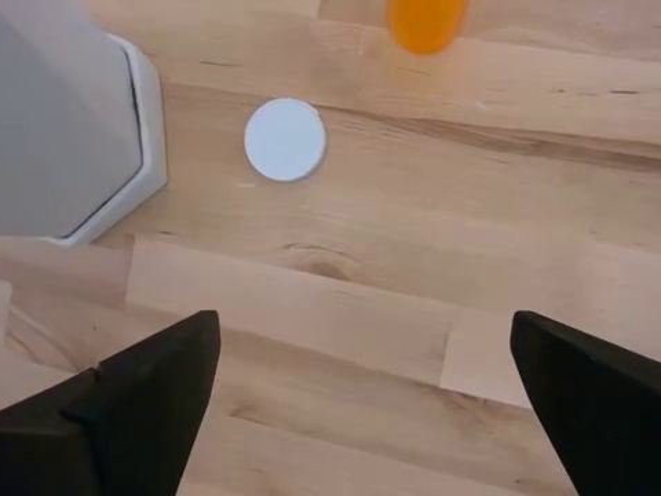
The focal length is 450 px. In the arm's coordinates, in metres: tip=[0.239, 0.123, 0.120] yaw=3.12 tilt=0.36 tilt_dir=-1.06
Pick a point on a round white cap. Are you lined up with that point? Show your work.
Round white cap: pixel (284, 139)
Going straight down, the gripper lands at: (396, 272)
Offset right in the image ≈ -0.062 m
Offset up in the image ≈ 0.073 m
Image right, in the arm's axes = (cos(yaw), sin(yaw)) = (cos(3.12), sin(3.12)) = (-1.000, 0.022)
Image up, in the arm's axes = (-sin(yaw), cos(yaw)) = (-0.022, -1.000)
Move = offset right · image right + offset up · image up = -0.062 · (-1.000, 0.022) + 0.073 · (-0.022, -1.000) = (0.060, -0.074) m
Goal = tip + move = (0.239, 0.123) + (0.060, -0.074) = (0.299, 0.049) m
Length of the move = √(0.060² + (-0.074)²) = 0.095 m
Lined up (within 0.02 m)? 0.095 ≥ 0.02, so no
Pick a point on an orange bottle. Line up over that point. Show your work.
Orange bottle: pixel (412, 21)
Going straight down, the gripper lands at: (396, 272)
Offset right in the image ≈ 0.007 m
Offset up in the image ≈ 0.122 m
Image right, in the arm's axes = (cos(yaw), sin(yaw)) = (cos(3.12), sin(3.12)) = (-1.000, 0.022)
Image up, in the arm's axes = (-sin(yaw), cos(yaw)) = (-0.022, -1.000)
Move = offset right · image right + offset up · image up = 0.007 · (-1.000, 0.022) + 0.122 · (-0.022, -1.000) = (-0.010, -0.122) m
Goal = tip + move = (0.239, 0.123) + (-0.010, -0.122) = (0.229, 0.001) m
Length of the move = √((-0.010)² + (-0.122)²) = 0.122 m
Lined up before the move (within 0.02 m)? 0.122 ≥ 0.02, so no
